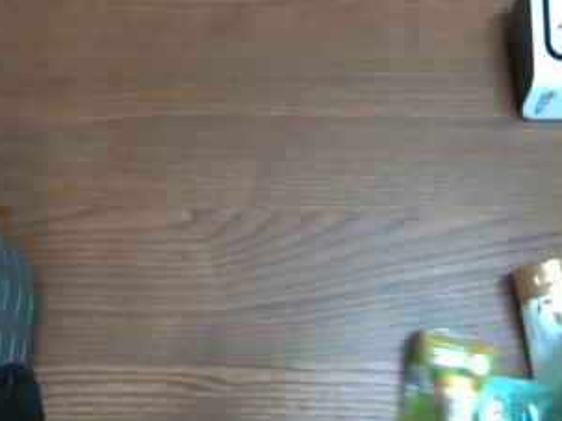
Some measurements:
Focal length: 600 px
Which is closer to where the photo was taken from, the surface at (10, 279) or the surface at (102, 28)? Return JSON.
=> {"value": "surface at (10, 279)"}
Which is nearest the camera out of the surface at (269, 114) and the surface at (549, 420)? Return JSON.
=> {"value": "surface at (549, 420)"}
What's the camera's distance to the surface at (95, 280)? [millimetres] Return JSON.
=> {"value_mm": 491}
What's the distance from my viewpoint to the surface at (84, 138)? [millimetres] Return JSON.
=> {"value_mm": 533}
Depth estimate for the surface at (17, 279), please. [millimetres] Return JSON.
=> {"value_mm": 430}
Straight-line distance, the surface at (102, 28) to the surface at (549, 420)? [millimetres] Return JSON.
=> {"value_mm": 497}
